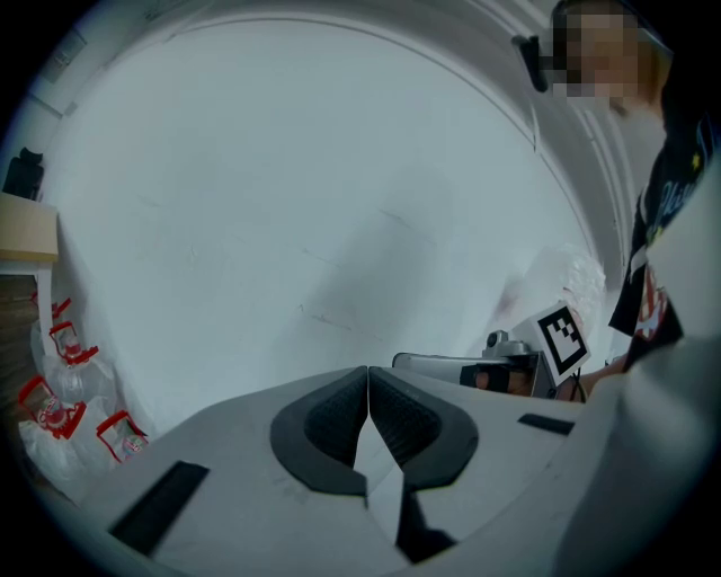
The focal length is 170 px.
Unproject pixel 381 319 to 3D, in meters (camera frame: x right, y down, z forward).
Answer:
(0.046, 0.076, 0.402)

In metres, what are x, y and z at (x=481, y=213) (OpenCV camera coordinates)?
(0.364, -0.227, 0.433)

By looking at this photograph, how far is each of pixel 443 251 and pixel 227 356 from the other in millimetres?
607

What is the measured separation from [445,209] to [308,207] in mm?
353

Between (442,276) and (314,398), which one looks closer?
(314,398)

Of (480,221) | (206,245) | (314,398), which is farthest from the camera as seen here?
(480,221)

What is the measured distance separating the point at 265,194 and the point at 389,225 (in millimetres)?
297

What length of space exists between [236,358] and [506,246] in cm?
85.2

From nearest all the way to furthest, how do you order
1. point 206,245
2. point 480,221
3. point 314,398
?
point 314,398 < point 206,245 < point 480,221

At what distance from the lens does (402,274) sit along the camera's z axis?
0.403 metres

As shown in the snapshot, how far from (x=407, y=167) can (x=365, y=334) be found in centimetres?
44.2

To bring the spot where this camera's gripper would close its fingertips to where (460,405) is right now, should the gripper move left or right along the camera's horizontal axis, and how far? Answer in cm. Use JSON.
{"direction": "right", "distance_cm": 3.4}

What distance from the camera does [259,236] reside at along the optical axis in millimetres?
333

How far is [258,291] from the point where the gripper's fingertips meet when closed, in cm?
33.4

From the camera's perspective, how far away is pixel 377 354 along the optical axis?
408mm

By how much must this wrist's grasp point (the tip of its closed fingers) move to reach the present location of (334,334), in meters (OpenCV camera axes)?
(-0.073, 0.054, 0.272)

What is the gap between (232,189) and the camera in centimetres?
30.8

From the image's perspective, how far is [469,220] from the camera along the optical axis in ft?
1.400

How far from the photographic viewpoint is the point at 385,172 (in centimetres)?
37.6

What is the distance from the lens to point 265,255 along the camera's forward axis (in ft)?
1.113

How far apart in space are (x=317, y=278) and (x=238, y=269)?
0.181m

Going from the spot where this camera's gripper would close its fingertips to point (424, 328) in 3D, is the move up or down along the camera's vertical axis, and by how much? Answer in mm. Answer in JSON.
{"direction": "down", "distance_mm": 54}

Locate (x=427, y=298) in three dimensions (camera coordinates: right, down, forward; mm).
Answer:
(168, 26, 422)

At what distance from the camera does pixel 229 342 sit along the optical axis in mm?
333

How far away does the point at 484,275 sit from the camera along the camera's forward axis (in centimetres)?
45.1

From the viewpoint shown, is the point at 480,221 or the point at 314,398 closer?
the point at 314,398
